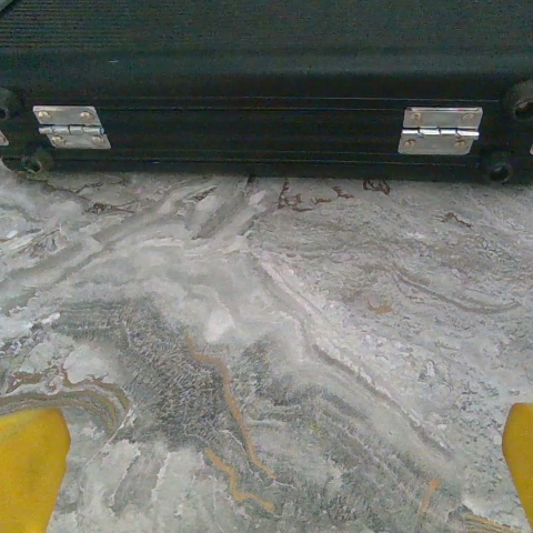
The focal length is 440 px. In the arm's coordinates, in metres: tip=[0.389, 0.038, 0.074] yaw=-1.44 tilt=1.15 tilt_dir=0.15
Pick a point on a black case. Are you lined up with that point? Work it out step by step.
Black case: at (430, 89)
Where the gripper would land, going straight down: (291, 497)
Gap right in the picture ~ 0.060 m
Gap up in the picture ~ 0.134 m
Picture right, in the arm's axes = (cos(yaw), sin(yaw)) = (cos(-1.44), sin(-1.44)) = (0.130, -0.991)
Picture up, in the arm's axes = (-sin(yaw), cos(yaw)) = (0.991, 0.130)
Move = gap right * picture right + gap up * picture up = 0.060 * (0.130, -0.991) + 0.134 * (0.991, 0.130) = (0.141, -0.042) m
Target = tip + move = (0.389, 0.038) + (0.141, -0.042) = (0.530, -0.004) m
Length of the move = sqrt(0.141**2 + (-0.042)**2) = 0.147 m
Lined up (within 0.02 m)? 0.147 >= 0.02, so no
